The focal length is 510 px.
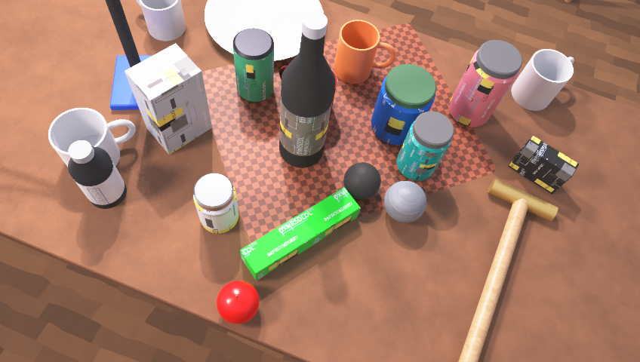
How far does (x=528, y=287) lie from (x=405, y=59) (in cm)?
47.4

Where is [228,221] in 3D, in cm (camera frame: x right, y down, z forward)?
(-13.7, 6.0, 76.1)

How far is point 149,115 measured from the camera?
2.578 ft

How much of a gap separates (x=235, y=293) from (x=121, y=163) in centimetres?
30.9

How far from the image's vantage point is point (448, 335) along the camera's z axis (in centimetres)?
75.3

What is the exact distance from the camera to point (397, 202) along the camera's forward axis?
78.1 centimetres

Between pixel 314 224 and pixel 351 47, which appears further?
pixel 351 47

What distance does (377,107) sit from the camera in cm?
85.3

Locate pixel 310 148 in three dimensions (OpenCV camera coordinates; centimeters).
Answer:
(-1.5, -5.1, 80.8)

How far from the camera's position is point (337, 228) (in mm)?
810

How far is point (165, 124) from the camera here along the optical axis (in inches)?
30.71

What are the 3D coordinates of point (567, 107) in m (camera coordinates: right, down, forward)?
(0.470, -0.140, 0.969)

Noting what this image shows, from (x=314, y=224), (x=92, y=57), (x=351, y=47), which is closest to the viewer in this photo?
(x=314, y=224)

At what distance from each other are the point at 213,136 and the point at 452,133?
397mm

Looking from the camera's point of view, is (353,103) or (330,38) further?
(330,38)

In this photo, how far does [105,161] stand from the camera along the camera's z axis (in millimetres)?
722

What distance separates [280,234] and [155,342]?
749mm

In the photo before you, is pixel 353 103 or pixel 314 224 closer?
pixel 314 224

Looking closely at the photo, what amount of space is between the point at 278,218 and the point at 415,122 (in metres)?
0.261

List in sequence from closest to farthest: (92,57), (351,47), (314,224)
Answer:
(314,224), (351,47), (92,57)

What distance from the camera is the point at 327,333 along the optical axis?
739 millimetres

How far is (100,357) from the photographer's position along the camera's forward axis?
50.86 inches

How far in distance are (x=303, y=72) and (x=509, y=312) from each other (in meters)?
0.475
